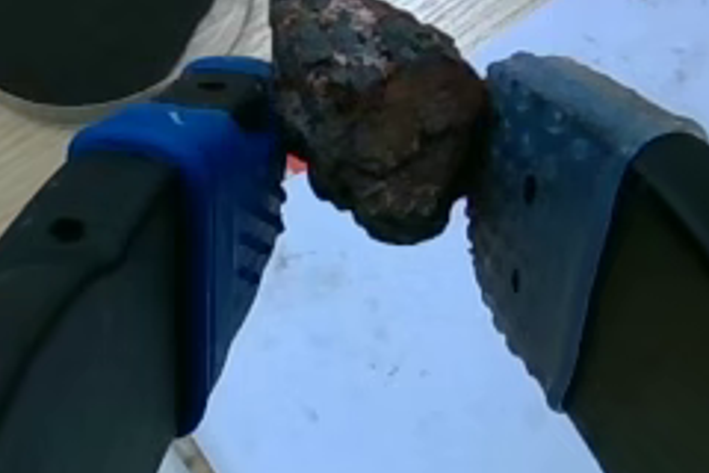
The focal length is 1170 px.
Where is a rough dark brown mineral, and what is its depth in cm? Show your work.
Pixel: (376, 90)
Edge pixels: (272, 57), (467, 168)
Size in pixels = sqrt((467 - 272)**2 + (168 - 57)**2) = 224 px
True size ~ 2.8 cm
Depth = focal length * true size / size in pixels = 1170 * 2.8 / 224 = 14.6 cm
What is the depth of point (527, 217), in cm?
13.3
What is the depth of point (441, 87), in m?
0.137
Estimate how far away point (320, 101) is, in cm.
13.6
